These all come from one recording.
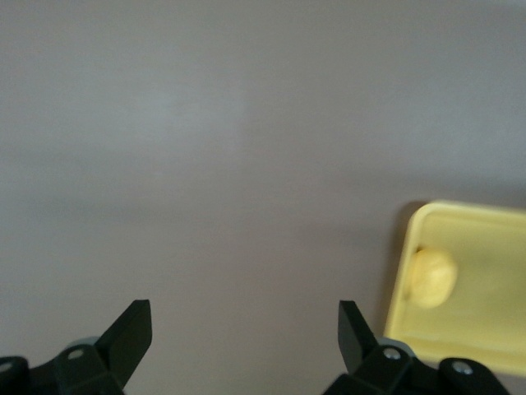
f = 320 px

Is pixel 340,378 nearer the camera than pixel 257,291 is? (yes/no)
Yes
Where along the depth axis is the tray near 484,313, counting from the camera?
Approximately 52.2 centimetres
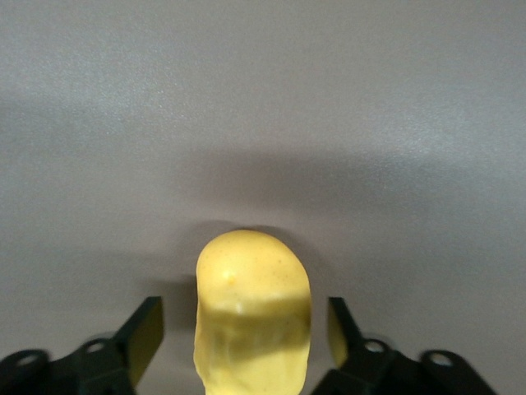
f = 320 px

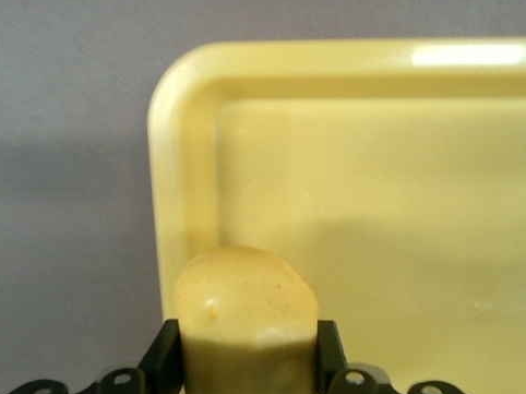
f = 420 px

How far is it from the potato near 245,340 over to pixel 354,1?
Approximately 16.1 centimetres
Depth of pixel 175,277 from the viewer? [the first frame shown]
Approximately 57.5 centimetres
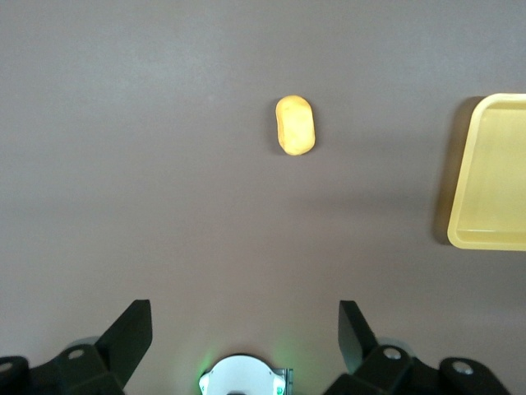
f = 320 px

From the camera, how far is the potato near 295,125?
Approximately 48.6 centimetres
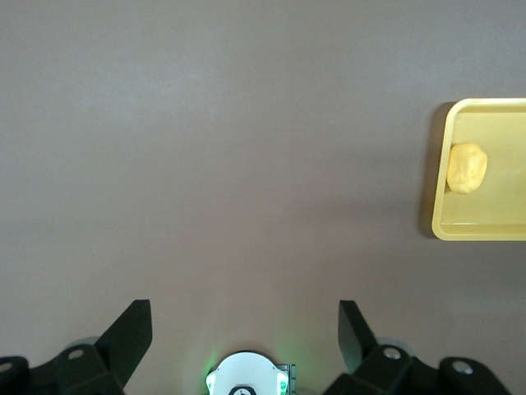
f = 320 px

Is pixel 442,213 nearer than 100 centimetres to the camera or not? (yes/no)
Yes
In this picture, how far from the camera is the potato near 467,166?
Approximately 56.4 centimetres
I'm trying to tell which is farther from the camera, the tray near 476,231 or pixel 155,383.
Pixel 155,383
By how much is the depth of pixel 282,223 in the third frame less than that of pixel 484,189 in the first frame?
26.3 centimetres
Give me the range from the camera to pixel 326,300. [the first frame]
Approximately 55.0 centimetres
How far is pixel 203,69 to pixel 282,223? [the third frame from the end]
Approximately 8.7 centimetres
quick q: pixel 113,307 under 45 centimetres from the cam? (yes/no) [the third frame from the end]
Yes
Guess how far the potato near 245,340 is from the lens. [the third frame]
Approximately 12.8 centimetres
